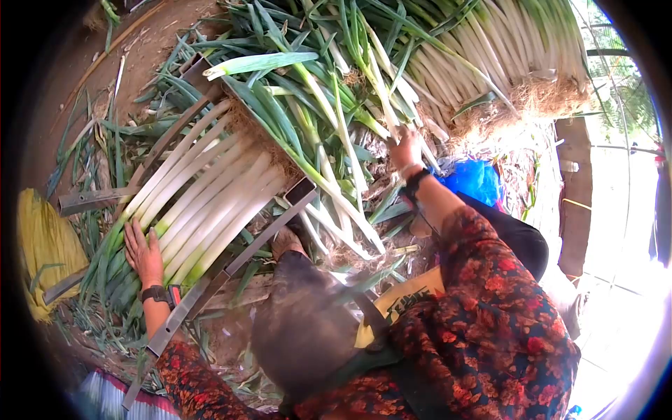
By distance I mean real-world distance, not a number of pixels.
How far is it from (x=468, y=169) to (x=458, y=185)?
3.75 inches

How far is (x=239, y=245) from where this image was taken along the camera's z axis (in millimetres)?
558

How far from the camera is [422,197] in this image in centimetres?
42.1

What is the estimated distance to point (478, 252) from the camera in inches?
9.87

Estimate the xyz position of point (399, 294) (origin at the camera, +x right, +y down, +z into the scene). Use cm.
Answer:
(11.9, 17.0, 43.2)

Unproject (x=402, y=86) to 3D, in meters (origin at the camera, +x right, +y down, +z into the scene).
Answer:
(0.168, -0.374, 0.525)

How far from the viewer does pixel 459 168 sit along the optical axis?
2.193 ft

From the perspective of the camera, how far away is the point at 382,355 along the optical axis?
0.718 ft

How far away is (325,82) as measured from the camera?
1.635 feet

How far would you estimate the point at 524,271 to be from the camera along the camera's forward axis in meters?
0.182

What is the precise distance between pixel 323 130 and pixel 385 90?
20.9 cm

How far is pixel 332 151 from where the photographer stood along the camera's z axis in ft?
1.901

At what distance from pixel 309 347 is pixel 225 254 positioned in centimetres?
47.3

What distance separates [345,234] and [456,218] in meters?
0.357

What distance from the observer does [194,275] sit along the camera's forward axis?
14.28 inches

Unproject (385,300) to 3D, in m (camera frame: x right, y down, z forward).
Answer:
(0.085, 0.172, 0.411)

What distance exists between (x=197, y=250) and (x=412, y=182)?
47.1 cm
